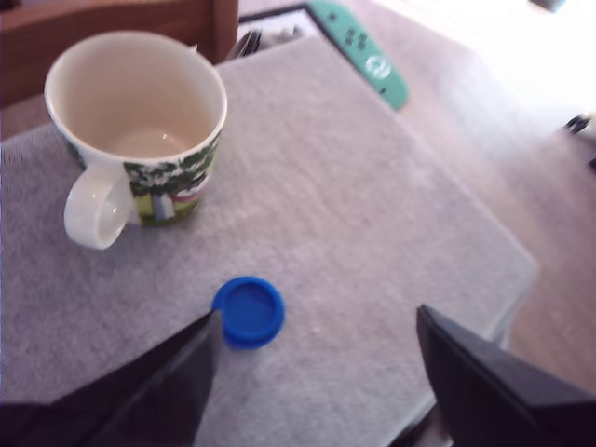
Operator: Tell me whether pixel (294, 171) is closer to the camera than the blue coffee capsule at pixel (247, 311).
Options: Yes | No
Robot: No
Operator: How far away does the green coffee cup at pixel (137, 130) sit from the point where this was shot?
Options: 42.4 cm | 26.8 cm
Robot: 26.8 cm
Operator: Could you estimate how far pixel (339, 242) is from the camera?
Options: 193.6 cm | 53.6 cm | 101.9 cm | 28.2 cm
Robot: 28.2 cm
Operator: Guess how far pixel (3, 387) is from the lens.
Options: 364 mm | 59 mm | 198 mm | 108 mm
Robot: 198 mm
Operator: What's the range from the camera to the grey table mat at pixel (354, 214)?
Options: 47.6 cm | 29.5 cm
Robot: 29.5 cm
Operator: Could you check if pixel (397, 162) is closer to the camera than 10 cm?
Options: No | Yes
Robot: No
